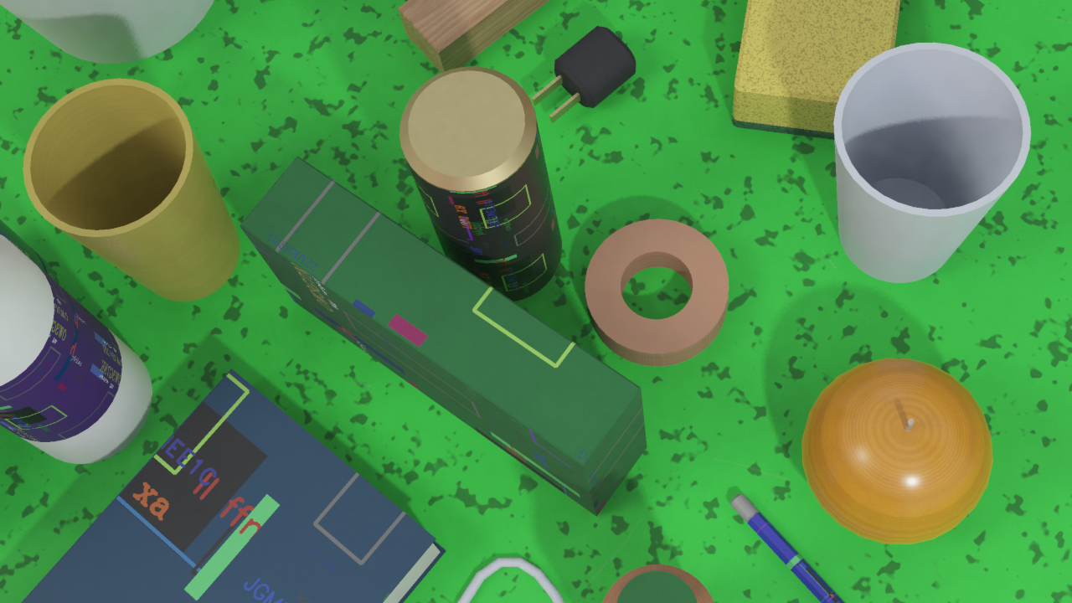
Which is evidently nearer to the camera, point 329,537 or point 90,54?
point 329,537

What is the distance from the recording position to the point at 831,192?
0.697m

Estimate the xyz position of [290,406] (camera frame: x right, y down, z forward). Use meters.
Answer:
(-0.111, 0.048, 0.687)

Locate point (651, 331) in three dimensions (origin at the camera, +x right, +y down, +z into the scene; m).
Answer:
(0.051, 0.013, 0.663)

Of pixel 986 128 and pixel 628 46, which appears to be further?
pixel 628 46

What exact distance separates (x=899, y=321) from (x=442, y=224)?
211mm

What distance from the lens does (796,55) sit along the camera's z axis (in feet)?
2.225

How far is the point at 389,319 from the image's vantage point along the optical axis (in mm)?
595

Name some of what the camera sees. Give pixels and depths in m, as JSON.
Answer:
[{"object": "can", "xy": [484, 177], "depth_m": 0.570}]

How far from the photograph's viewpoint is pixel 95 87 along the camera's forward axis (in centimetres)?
62.9

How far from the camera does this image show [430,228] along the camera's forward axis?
2.330ft

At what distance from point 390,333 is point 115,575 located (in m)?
0.163

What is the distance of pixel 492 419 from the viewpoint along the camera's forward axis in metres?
0.615

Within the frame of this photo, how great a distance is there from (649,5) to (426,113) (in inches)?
7.88

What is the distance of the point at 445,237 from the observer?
63.3 cm

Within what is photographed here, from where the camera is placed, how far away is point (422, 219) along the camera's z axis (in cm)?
71.2

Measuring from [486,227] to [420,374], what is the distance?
76mm

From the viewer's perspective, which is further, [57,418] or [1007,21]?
[1007,21]
